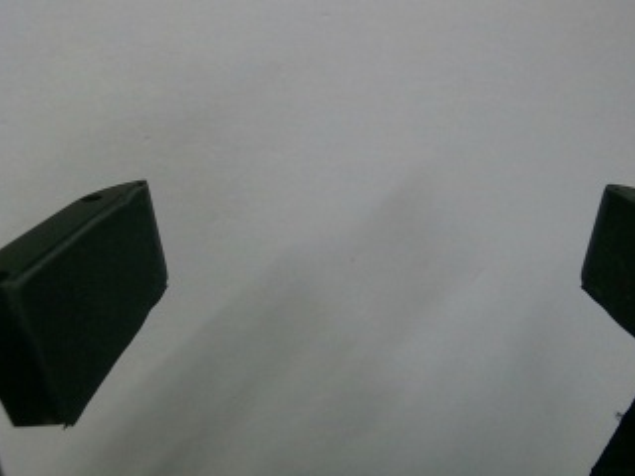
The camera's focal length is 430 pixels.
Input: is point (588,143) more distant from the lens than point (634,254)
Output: Yes.
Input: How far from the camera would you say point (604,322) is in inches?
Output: Roughly 5.8 in from the viewpoint.
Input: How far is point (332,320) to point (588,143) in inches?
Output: 5.3 in
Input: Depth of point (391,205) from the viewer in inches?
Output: Roughly 6.1 in.
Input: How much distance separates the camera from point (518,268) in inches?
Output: It's 5.9 in away.
